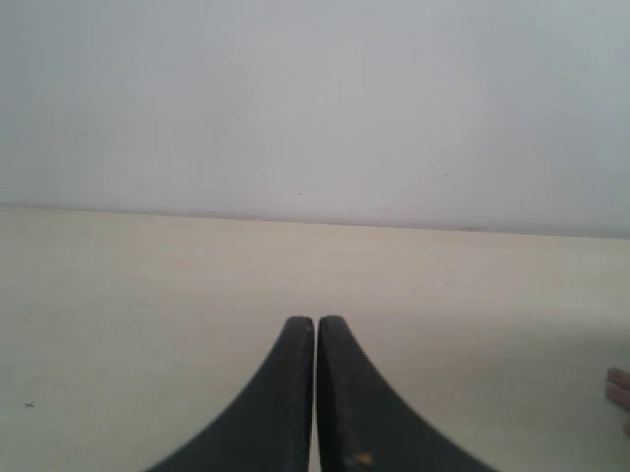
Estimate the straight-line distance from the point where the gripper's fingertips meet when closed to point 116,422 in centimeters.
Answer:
35.1

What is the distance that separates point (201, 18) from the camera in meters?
0.621

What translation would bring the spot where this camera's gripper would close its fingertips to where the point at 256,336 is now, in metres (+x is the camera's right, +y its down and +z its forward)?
(-0.060, 0.088, 0.376)

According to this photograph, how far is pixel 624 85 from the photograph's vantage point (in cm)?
60.0

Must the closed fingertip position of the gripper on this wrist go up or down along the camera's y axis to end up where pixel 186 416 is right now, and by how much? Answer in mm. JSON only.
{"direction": "down", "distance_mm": 132}

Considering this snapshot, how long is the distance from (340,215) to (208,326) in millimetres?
296

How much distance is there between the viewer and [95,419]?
15.89 inches

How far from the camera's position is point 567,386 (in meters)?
0.434

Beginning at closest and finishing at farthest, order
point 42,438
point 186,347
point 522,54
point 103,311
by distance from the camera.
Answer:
point 42,438
point 186,347
point 103,311
point 522,54

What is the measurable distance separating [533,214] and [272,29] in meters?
0.443

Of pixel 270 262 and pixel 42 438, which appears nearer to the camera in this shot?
pixel 42 438

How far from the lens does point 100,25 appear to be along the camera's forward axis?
0.641 meters

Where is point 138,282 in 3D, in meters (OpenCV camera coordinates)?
(-0.211, 0.079, 0.588)

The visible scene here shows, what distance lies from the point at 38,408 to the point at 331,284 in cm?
31.5

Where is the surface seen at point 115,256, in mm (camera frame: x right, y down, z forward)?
(-262, 52, 646)

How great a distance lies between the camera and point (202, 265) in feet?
2.046

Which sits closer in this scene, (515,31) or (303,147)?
(515,31)

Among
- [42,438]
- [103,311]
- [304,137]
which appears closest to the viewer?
[42,438]

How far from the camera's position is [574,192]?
675mm

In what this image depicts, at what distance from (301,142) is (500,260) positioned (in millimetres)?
310

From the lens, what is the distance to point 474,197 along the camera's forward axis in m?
0.696

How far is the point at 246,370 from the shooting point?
0.454 m

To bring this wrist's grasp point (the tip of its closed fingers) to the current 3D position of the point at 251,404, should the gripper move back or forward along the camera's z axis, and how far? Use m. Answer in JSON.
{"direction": "back", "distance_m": 0.042}

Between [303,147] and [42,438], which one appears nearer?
[42,438]

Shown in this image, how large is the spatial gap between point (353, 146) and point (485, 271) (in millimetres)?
242

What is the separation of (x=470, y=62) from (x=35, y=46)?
22.68 inches

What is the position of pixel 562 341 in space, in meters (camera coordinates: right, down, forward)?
(0.249, 0.124, 0.489)
